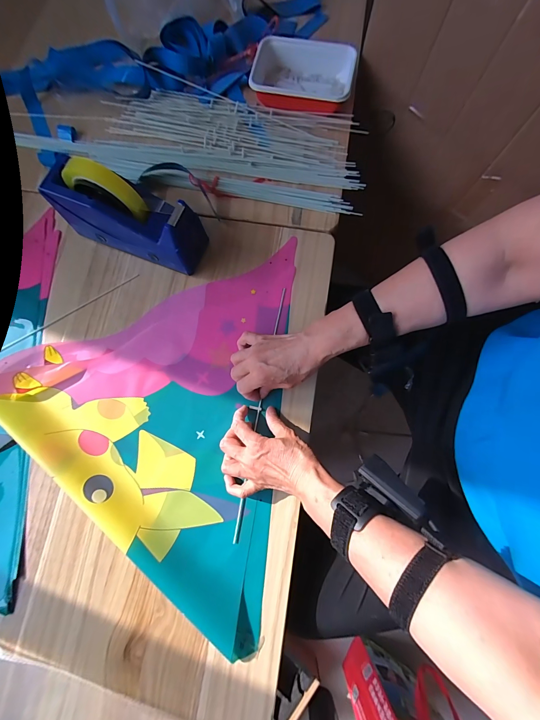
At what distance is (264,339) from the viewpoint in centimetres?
38.1

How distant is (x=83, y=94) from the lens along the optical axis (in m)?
0.536

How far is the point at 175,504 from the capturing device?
0.389 meters

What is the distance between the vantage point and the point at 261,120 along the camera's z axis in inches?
20.28

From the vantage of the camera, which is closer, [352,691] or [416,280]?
[416,280]

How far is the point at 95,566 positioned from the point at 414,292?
0.499m

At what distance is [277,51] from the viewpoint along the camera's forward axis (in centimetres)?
51.9

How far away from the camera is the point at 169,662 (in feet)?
1.168

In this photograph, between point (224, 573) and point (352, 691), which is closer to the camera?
point (224, 573)

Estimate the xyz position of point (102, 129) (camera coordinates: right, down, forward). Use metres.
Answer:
(-0.298, -0.411, 0.523)

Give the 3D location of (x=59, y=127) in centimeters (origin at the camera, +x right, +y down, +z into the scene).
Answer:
(-37.0, -40.7, 51.5)

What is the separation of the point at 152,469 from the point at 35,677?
10.37 inches

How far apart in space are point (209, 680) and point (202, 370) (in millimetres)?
375

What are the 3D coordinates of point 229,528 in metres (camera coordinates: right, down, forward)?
(-0.052, 0.220, 0.383)

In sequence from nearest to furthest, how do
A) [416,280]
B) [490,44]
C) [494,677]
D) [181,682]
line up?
[494,677], [416,280], [181,682], [490,44]

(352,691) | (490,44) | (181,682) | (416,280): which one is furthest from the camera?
(352,691)

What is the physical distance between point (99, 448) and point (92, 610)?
19.5 centimetres

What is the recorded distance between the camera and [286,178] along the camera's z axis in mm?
491

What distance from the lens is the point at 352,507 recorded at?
269 mm

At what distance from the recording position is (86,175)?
36.5 cm

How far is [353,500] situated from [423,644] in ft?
0.331

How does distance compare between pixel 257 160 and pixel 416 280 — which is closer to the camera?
pixel 416 280

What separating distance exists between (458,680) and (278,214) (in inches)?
21.26
